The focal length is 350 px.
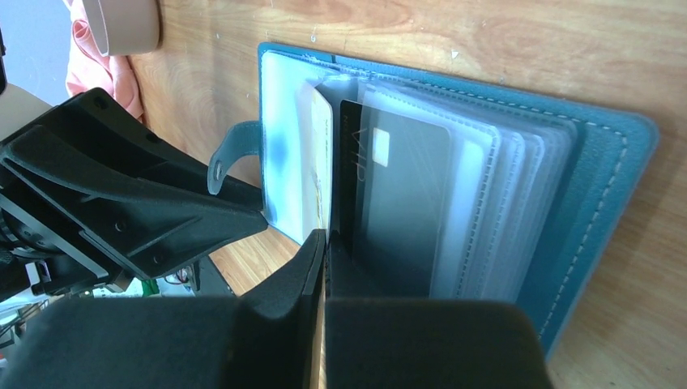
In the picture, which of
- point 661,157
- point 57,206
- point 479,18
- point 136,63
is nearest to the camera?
point 661,157

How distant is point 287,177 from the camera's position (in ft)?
0.573

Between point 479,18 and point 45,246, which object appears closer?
point 479,18

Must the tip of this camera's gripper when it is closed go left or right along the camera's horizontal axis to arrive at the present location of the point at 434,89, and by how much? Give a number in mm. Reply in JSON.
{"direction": "right", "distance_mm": 34}

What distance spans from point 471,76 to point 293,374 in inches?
3.36

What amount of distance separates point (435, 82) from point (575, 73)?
3.7cm

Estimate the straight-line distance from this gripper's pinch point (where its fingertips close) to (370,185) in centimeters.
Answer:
4.1

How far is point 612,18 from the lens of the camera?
0.229ft

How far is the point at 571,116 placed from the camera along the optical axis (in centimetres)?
7.8

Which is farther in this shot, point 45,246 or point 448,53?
point 45,246

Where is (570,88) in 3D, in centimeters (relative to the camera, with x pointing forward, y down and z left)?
(7.8, -2.4, -5.2)

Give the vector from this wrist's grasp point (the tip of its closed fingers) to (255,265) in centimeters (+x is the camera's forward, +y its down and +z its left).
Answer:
(12.4, 3.8, 6.1)

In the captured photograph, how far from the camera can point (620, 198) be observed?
0.075 metres

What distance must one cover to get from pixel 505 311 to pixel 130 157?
0.728 feet

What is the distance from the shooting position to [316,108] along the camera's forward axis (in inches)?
5.10

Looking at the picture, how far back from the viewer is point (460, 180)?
8.9 cm

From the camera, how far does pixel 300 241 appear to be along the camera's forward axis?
0.180 meters

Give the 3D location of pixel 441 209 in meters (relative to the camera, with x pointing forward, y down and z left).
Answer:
(0.096, 0.005, -0.028)

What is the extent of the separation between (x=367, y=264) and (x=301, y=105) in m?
0.069

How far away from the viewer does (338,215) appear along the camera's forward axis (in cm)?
13.4

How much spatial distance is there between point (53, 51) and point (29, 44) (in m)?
0.028

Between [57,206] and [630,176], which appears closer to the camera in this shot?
[630,176]

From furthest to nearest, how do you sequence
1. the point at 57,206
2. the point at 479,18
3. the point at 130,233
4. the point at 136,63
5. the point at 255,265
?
the point at 136,63 > the point at 255,265 > the point at 130,233 > the point at 57,206 > the point at 479,18

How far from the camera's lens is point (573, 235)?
83mm

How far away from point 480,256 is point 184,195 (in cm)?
15.5

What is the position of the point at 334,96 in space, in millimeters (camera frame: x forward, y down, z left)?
(125, -34, 2)

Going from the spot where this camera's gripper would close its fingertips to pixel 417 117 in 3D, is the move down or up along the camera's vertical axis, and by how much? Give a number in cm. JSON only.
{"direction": "up", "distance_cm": 4.0}
